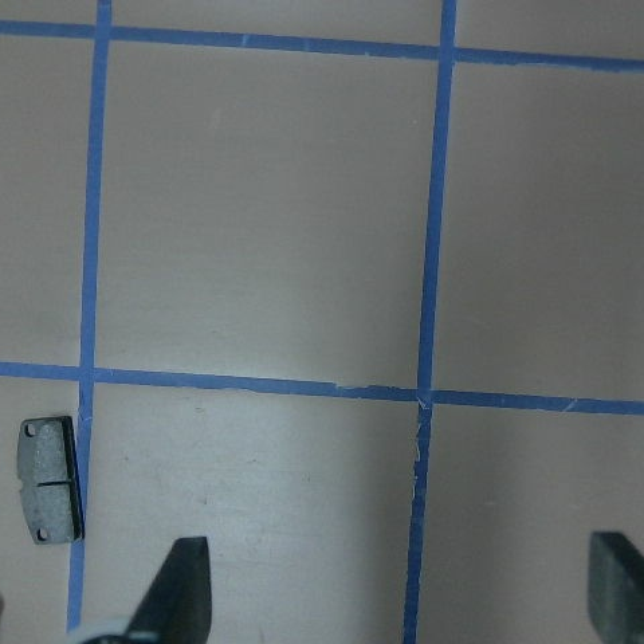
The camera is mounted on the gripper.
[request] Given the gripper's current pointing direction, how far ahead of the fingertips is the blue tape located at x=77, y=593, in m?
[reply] Approximately 0.268 metres.
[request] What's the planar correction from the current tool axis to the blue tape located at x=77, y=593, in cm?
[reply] Left 20.9 centimetres and down 16.8 centimetres.
